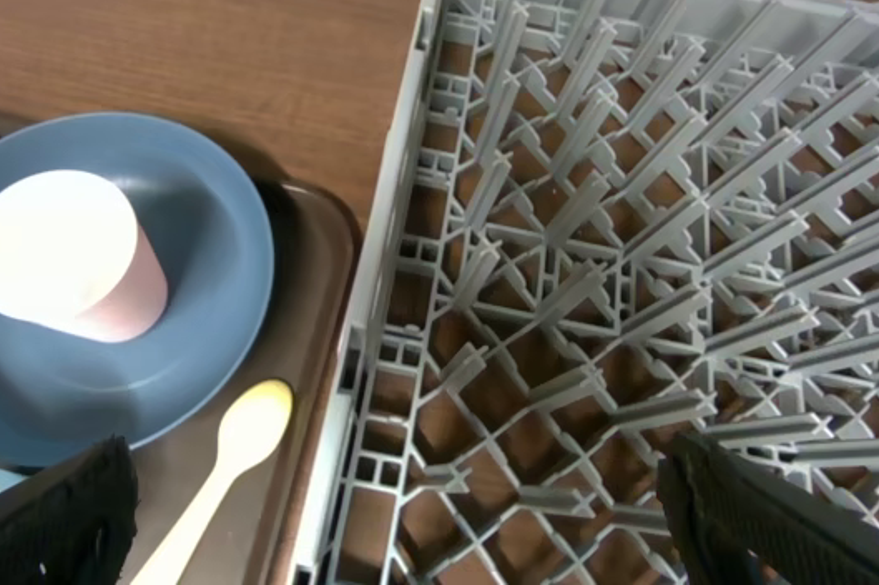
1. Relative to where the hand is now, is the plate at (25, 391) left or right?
Left
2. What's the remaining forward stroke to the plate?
Around 177 mm
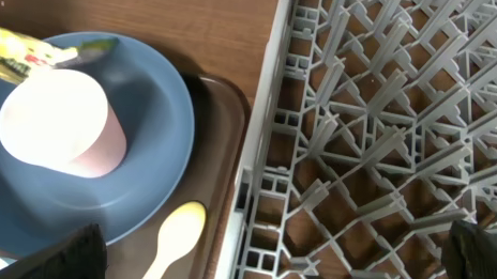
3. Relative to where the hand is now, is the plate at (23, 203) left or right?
Left
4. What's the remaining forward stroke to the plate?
Around 174 mm
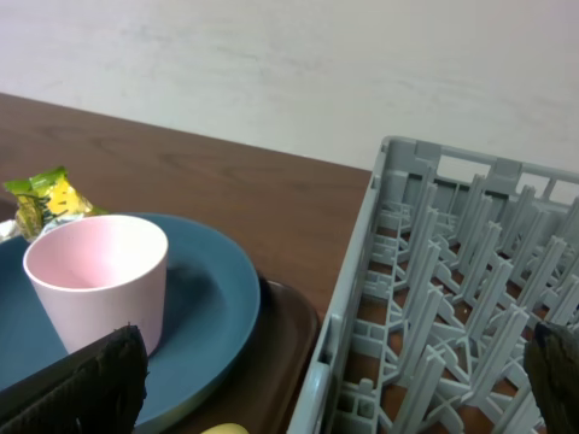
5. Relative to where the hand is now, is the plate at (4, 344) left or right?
Left
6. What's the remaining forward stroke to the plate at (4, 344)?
Around 125 mm
